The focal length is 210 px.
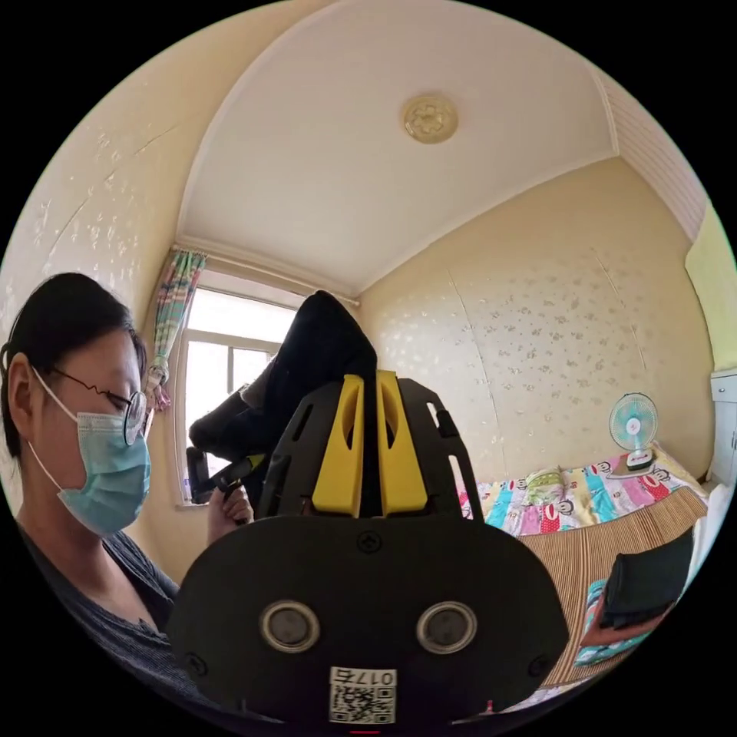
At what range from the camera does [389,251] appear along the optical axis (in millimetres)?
2102

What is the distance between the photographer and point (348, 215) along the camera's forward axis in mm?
1610

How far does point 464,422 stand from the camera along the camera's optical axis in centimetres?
166.0

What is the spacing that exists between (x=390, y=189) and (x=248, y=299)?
1726 millimetres

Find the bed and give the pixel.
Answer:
[607,537]

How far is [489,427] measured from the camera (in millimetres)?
1506

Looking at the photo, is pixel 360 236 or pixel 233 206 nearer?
pixel 233 206

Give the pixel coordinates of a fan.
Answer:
(632, 426)

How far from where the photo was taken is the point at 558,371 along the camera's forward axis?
116.1cm

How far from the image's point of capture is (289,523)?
47 mm

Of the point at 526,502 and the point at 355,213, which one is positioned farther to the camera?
the point at 355,213

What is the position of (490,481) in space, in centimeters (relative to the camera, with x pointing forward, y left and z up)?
(143.1, -95.3, -83.6)

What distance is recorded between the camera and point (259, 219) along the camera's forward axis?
1.458 meters

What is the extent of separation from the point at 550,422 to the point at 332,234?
241.4 centimetres

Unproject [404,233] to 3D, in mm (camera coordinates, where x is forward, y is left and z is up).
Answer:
(1869, -344, 1417)

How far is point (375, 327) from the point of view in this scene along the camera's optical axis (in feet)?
8.118

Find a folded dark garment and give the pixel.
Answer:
(649, 572)

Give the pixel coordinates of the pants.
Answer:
[318,353]

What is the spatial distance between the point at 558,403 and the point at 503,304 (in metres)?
0.857

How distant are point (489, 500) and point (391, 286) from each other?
224.3 centimetres

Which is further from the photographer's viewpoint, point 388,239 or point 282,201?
point 388,239
